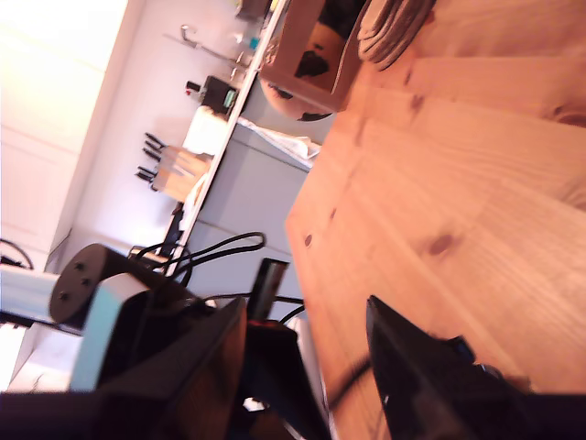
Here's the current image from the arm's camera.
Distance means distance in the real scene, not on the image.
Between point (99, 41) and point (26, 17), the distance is 0.34 metres.
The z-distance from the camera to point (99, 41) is 2.02 metres.
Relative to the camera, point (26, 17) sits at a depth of 1.95 metres.
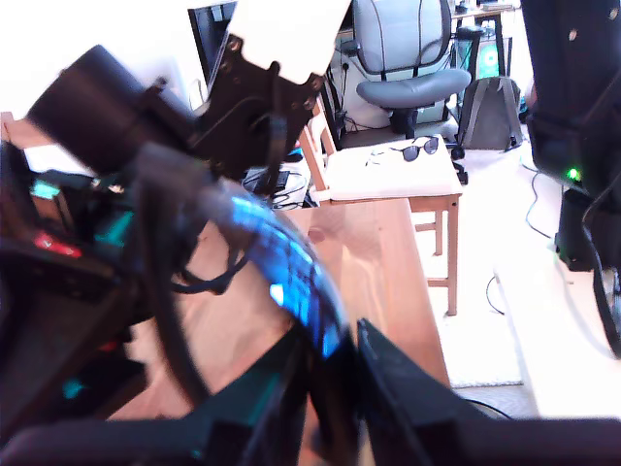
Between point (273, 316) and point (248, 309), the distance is 0.03 metres.
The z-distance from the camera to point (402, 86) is 2.52 metres.
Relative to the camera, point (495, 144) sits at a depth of 2.74 metres.
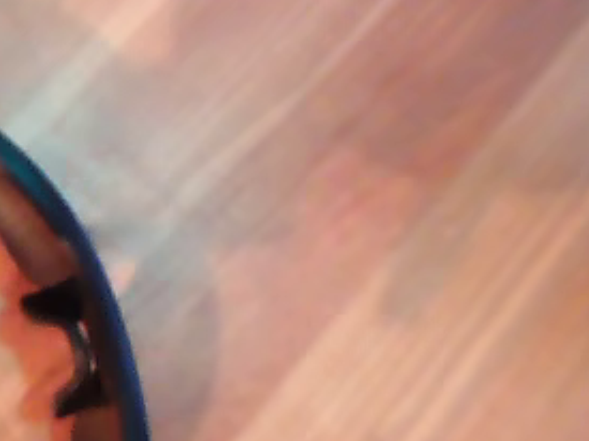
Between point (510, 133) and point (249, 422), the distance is 0.11 metres.
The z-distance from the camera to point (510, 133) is 0.27 metres.
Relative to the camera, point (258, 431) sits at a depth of 0.24 metres.
